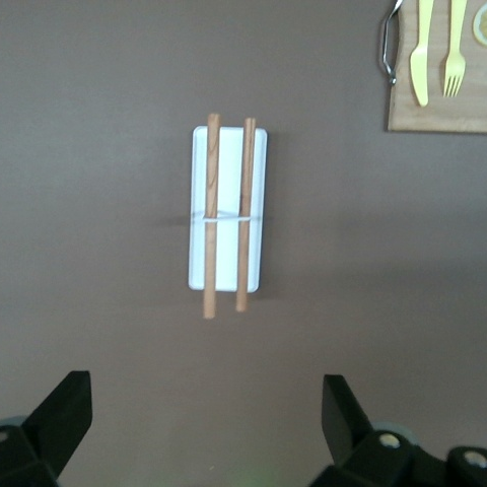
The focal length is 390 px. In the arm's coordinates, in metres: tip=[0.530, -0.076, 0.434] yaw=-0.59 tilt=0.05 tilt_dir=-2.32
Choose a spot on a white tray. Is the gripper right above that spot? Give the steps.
White tray: pixel (227, 218)
Going straight down, the gripper lands at: (227, 254)
Error right in the picture ≈ 0.003 m
Error up in the picture ≈ 0.054 m
Picture right, in the arm's axes = (cos(yaw), sin(yaw)) = (cos(-0.59), sin(-0.59)) = (0.831, -0.556)
Picture up, in the arm's axes = (-sin(yaw), cos(yaw)) = (0.556, 0.831)
Move = error right × picture right + error up × picture up = 0.003 × (0.831, -0.556) + 0.054 × (0.556, 0.831) = (0.033, 0.043) m
Target = tip + move = (0.530, -0.076) + (0.033, 0.043) = (0.563, -0.033) m
Distance to move = √(0.033² + 0.043²) = 0.054 m
Lined up (within 0.02 m)? 0.054 ≥ 0.02, so no
